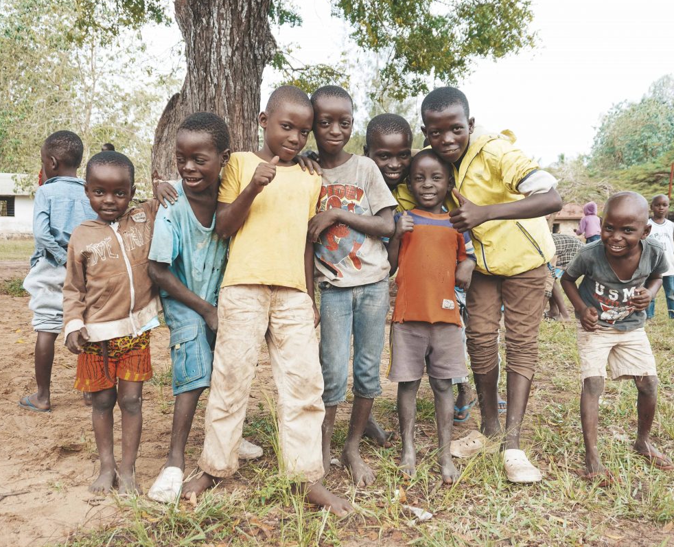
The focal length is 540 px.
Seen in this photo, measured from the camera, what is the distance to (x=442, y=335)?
2779 mm

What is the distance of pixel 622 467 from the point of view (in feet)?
8.83

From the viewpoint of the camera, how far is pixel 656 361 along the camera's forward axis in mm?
4924

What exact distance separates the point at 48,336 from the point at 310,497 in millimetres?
2196

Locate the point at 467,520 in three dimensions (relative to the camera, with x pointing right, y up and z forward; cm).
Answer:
(55, -105, 228)

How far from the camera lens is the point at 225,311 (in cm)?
242

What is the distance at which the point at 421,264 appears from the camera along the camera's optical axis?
2753 millimetres

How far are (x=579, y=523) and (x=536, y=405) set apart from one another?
158cm

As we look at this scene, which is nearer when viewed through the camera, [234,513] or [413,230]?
[234,513]

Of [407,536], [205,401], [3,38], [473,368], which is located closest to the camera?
[407,536]

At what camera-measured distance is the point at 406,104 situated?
68.9 ft

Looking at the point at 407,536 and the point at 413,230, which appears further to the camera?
the point at 413,230

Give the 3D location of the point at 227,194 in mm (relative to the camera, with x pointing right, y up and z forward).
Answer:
(-503, 362, 2480)

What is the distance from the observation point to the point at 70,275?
8.03 ft

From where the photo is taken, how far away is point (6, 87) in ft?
68.7

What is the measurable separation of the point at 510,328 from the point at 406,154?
1.11 m

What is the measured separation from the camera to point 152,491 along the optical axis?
2.37m

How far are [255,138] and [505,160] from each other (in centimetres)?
373

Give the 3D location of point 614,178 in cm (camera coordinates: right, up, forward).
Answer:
(1883, 647, 3682)

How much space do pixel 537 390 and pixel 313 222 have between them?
8.37 feet

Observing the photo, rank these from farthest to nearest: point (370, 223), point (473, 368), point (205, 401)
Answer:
point (205, 401) → point (473, 368) → point (370, 223)

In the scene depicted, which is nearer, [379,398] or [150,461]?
[150,461]

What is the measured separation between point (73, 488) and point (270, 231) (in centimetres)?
149
